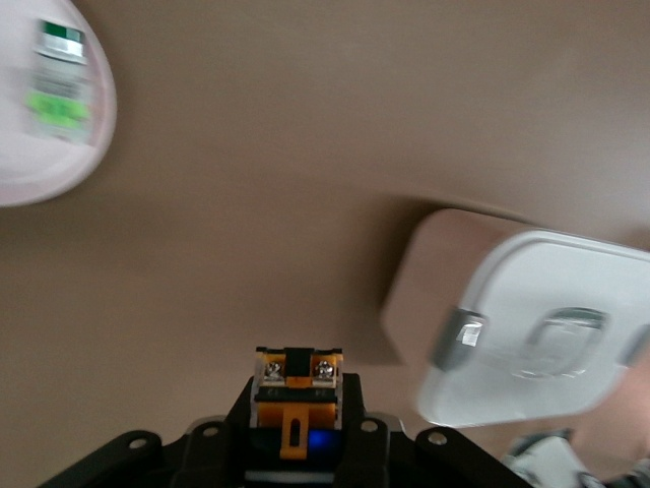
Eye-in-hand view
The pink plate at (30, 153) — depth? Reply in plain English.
It's about 31.2 centimetres away.
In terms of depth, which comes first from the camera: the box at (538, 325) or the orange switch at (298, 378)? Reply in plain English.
The orange switch is nearer the lens.
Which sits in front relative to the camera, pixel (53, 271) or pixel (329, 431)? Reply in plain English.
Pixel (329, 431).
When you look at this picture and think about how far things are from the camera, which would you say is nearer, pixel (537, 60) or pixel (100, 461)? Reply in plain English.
Pretty sure it's pixel (100, 461).
